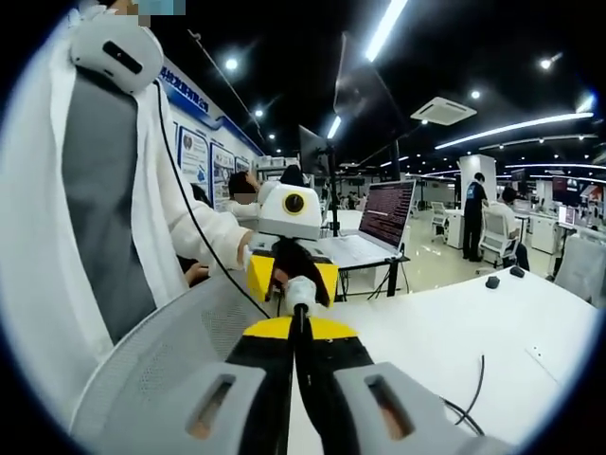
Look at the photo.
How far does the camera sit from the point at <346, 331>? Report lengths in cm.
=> Around 8.9 cm.
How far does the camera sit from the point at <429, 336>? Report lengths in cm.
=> Around 38.2 cm.
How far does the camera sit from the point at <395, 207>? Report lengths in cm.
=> Around 64.3 cm.
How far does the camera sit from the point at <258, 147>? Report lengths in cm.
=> Around 453.8 cm.
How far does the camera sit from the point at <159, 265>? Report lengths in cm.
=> Around 22.2 cm.
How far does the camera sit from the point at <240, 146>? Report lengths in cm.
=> Around 365.0 cm.
